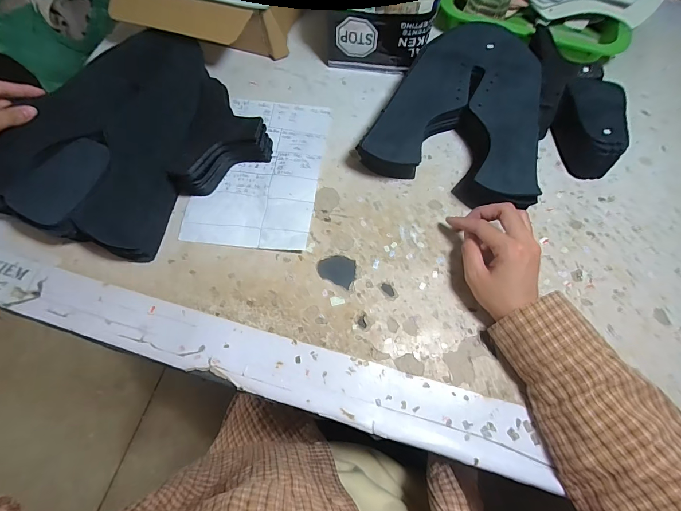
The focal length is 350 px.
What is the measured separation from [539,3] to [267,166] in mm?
465

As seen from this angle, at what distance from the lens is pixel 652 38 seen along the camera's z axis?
20.20 inches

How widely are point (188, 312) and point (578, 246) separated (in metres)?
0.44

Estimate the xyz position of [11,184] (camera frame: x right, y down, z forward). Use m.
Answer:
(-0.342, -0.074, 0.360)

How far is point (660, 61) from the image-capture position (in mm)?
499

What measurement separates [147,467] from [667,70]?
151.4cm

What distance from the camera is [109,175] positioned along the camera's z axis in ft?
1.22

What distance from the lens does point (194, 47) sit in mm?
441

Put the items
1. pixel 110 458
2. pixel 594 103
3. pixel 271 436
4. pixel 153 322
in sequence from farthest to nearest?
1. pixel 110 458
2. pixel 271 436
3. pixel 594 103
4. pixel 153 322

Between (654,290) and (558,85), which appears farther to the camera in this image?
(558,85)

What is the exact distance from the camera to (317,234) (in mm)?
397

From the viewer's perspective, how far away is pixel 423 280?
382 millimetres

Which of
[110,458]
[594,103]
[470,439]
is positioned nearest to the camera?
[470,439]

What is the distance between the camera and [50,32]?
34.10 inches

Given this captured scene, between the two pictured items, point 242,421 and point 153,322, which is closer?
point 153,322

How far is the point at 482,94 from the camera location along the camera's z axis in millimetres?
416

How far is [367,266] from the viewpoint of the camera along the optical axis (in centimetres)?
38.5

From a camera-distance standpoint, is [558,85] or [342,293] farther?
[558,85]

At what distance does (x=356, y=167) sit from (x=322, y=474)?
33.3 cm

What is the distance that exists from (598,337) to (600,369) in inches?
1.30

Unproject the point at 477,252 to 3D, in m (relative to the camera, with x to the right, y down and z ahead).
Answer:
(0.138, -0.003, 0.349)

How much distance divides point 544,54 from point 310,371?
1.578ft

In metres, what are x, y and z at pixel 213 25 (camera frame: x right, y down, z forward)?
(-0.157, -0.285, 0.429)
